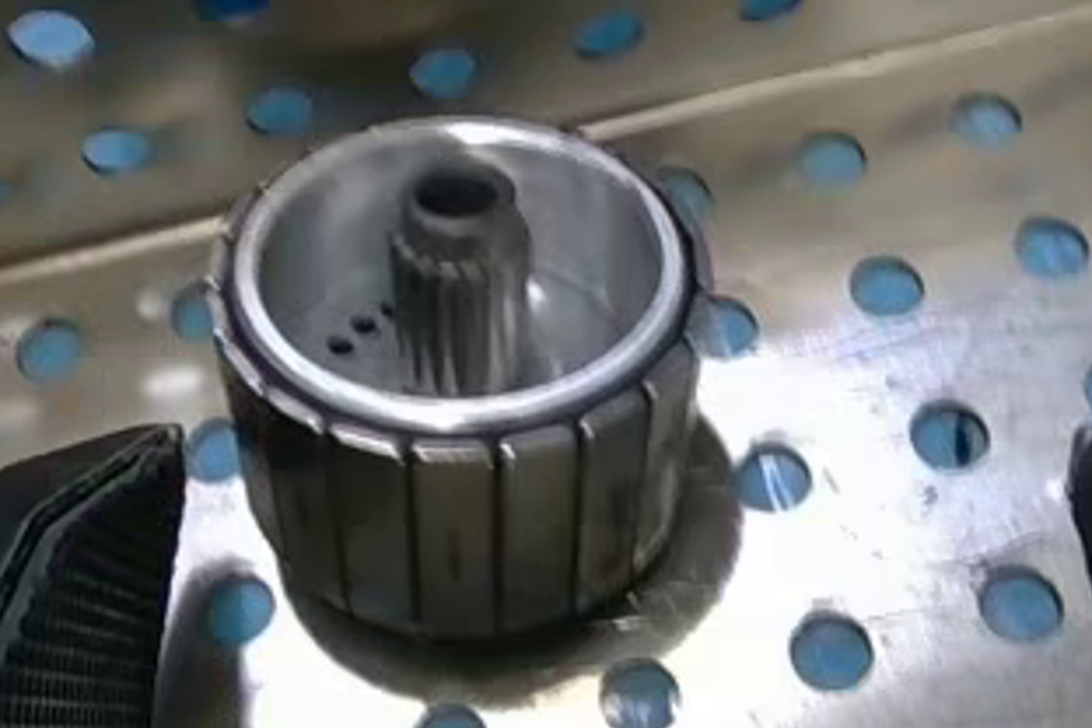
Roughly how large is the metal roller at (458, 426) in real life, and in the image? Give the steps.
Actual size ~ 3.6 cm
Edges: (458, 120), (458, 635)
Apparent size = 635 - 120 = 515 px
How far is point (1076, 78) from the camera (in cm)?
12.5
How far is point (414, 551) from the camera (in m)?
0.094
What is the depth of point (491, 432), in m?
0.087
